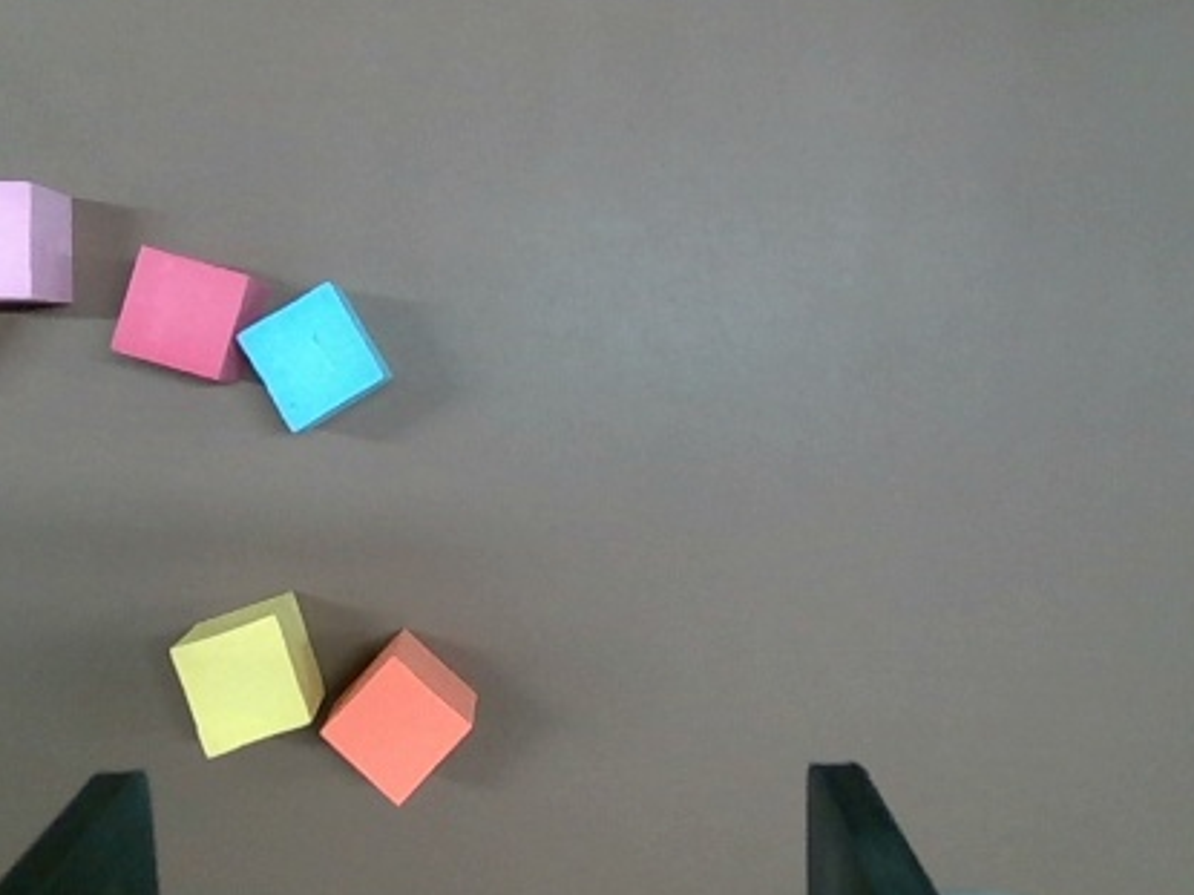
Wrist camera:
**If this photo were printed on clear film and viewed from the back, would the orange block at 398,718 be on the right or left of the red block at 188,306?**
left

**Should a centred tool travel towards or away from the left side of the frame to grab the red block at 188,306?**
towards

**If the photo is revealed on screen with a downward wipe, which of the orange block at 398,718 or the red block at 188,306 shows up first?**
the red block

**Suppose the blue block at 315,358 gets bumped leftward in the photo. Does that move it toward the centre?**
no

